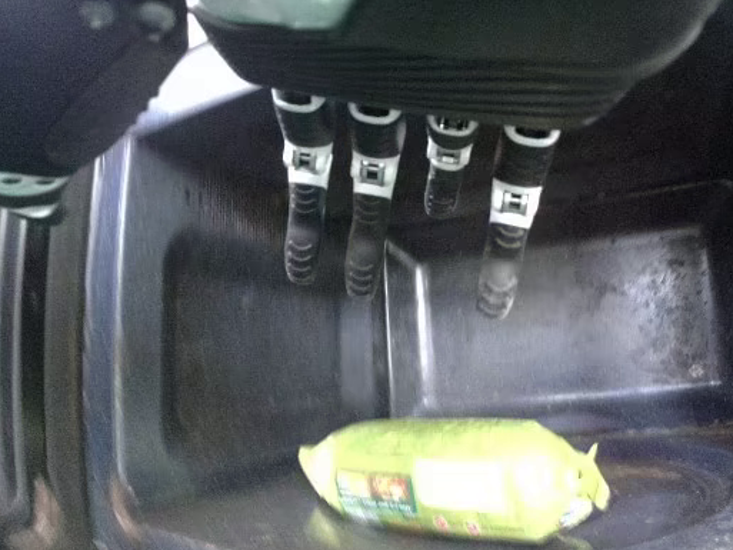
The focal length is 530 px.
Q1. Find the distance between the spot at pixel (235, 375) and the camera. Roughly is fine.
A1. 315 mm.

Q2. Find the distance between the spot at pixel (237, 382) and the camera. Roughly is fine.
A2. 318 mm.

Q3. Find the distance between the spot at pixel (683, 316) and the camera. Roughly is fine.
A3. 365 mm.

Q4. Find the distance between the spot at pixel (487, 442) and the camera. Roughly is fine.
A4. 218 mm.

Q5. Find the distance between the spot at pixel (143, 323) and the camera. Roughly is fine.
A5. 253 mm.

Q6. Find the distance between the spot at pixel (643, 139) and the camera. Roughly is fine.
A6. 299 mm.

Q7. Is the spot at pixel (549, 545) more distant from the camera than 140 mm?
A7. Yes.

